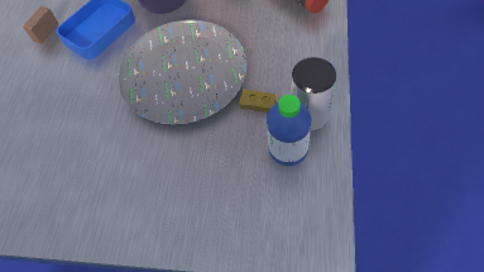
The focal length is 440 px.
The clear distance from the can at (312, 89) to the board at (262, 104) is 1 in.
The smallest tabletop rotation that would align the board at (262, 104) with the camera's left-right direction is 13 degrees.
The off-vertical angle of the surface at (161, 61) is 90 degrees.
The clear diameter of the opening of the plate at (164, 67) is 9 in.
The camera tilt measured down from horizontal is 62 degrees.
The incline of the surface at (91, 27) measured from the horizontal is 0 degrees.
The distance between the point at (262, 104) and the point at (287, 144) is 5 in.
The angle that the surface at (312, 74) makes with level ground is 0 degrees.
